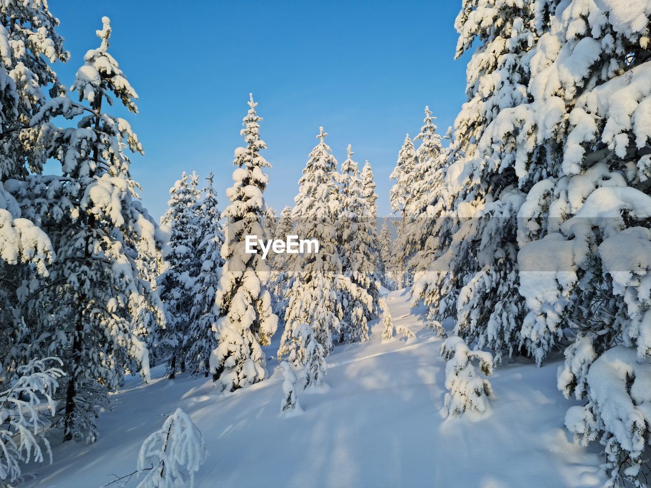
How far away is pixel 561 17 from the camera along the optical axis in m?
5.38

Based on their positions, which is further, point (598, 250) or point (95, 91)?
point (95, 91)

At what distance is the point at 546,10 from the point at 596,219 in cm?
490

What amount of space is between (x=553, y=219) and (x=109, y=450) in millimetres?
11268

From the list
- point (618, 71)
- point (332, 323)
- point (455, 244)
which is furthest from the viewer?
point (332, 323)

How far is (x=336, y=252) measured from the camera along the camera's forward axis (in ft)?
64.1

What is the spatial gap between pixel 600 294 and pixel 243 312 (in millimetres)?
13091

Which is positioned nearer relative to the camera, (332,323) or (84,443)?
(84,443)

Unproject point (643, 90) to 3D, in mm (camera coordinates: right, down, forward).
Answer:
(3707, -1795, 4148)

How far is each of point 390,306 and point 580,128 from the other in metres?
31.8

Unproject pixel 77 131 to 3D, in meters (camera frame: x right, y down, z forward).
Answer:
(-6.53, -2.95, 9.34)

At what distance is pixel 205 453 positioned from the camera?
6148mm

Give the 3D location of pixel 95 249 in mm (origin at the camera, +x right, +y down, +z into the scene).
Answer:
(-6086, 155, 9422)

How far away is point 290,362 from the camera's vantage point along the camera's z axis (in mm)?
17562

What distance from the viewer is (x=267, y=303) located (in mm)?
16141

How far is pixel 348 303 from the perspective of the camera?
69.1 ft

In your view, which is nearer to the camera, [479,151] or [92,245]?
[479,151]

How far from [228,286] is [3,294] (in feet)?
26.3

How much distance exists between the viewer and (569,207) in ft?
16.0

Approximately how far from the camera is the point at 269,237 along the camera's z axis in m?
16.3

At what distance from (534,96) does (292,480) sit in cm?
720

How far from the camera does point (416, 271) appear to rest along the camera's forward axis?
1669cm

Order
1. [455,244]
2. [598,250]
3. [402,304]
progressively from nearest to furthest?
[598,250], [455,244], [402,304]
